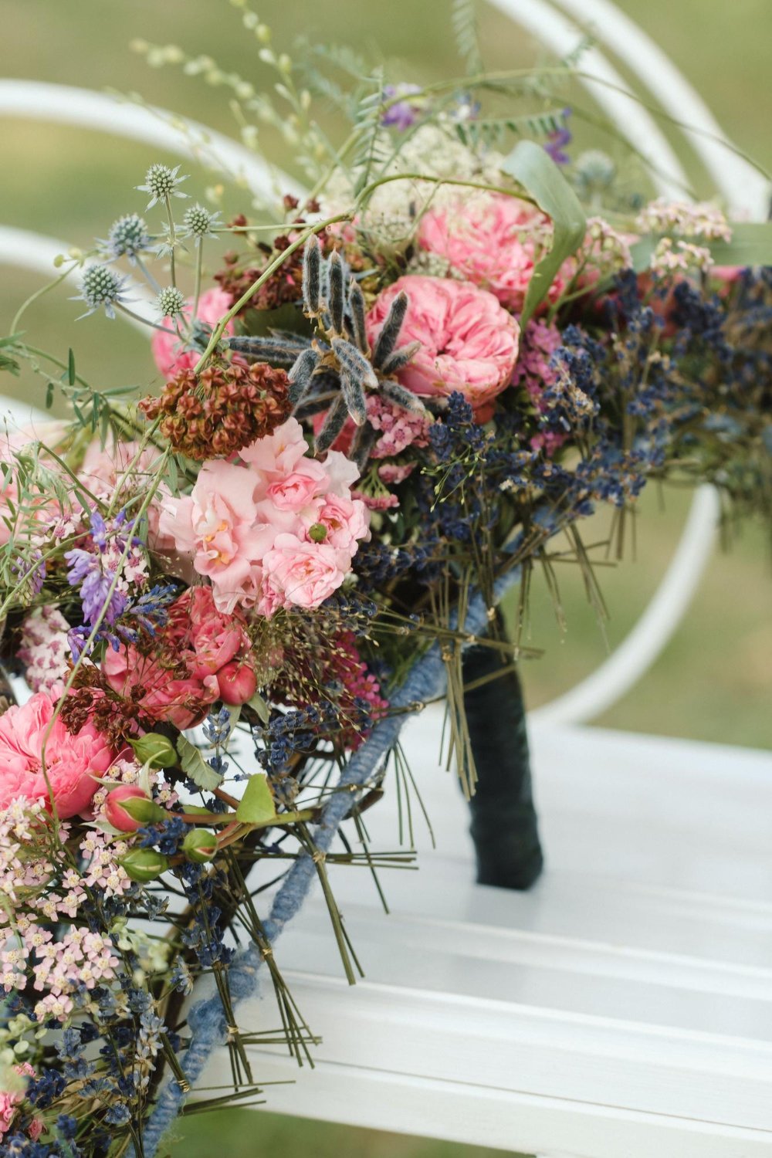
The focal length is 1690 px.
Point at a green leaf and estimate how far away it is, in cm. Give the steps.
Pixel: (554, 208)
Opposite edges: (524, 324), (540, 146)
Apparent size = √((540 − 524)² + (324 − 146)²) = 179 px
True size ≈ 7.7 cm
Distance from the camera = focal length × true size / apparent size = 1690 × 7.7 / 179 = 72.7 cm
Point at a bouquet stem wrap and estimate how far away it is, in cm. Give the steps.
Pixel: (500, 775)
Opposite edges: (486, 648), (512, 886)
Apparent size = √((512 − 486)² + (886 − 648)²) = 239 px
True size ≈ 12.3 cm
Distance from the camera = focal length × true size / apparent size = 1690 × 12.3 / 239 = 87.0 cm
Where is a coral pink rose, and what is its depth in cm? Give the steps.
Pixel: (493, 245)
Opposite edges: (424, 215), (570, 279)
Apparent size = √((570 − 424)² + (279 − 215)²) = 159 px
True size ≈ 7.2 cm
Distance from the camera = focal length × true size / apparent size = 1690 × 7.2 / 159 = 76.5 cm
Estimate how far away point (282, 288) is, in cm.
71.1
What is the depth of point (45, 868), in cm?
63.7
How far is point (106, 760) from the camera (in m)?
0.65
